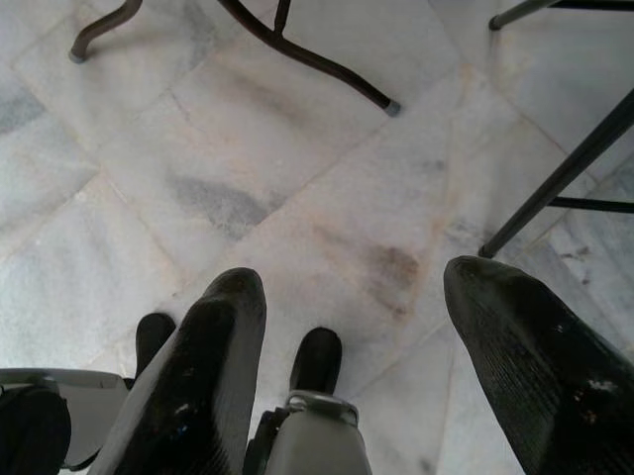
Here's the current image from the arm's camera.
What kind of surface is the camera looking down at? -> A pale marble tile floor
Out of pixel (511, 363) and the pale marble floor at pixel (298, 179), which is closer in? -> pixel (511, 363)
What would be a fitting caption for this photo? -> Gripper above a floor with furniture legs
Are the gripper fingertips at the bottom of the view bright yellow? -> No, the gripper fingertips are black.
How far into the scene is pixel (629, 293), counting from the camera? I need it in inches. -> approximately 25.2 in
